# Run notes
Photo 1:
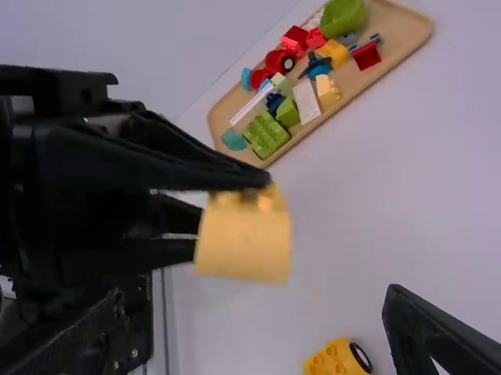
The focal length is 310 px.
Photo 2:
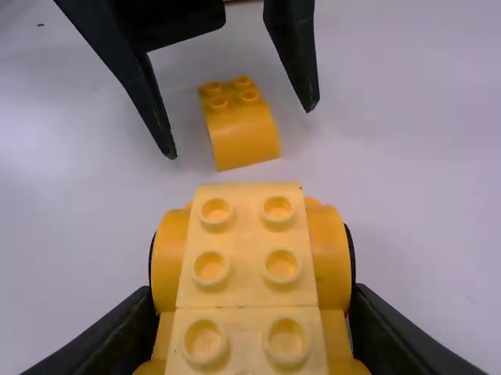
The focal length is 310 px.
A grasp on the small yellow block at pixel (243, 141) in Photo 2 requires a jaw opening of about 32 millimeters.
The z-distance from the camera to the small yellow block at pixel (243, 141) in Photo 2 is 150 millimeters.
